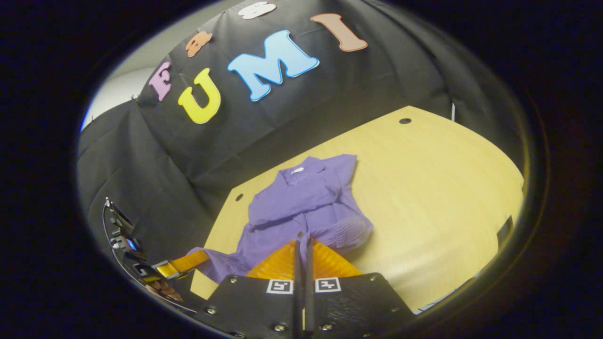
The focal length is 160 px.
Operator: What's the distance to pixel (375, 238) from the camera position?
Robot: Approx. 241 mm
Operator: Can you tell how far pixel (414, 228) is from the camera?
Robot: Approx. 207 mm
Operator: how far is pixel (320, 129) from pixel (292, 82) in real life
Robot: Approx. 270 mm
